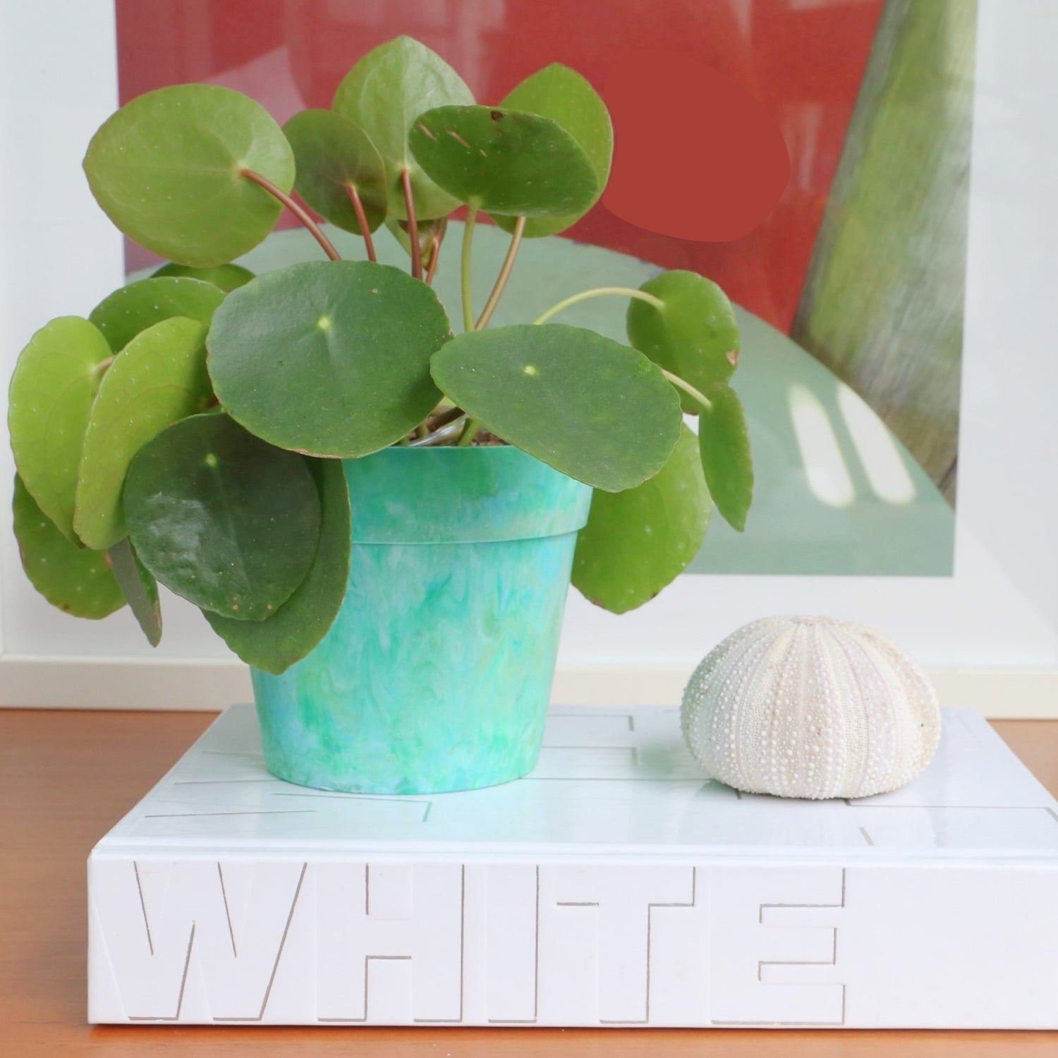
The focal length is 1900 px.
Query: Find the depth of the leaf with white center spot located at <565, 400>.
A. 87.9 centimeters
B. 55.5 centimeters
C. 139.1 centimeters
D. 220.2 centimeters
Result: B.
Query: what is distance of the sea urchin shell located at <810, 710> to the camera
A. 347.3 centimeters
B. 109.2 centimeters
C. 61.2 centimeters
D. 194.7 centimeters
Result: C.
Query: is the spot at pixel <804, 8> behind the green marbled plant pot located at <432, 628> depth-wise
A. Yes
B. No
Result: A.
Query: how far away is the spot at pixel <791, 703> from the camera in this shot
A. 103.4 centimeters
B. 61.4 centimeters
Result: B.
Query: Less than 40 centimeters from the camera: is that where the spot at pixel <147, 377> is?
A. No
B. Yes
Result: A.
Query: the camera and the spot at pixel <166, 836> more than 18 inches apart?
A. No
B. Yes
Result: B.
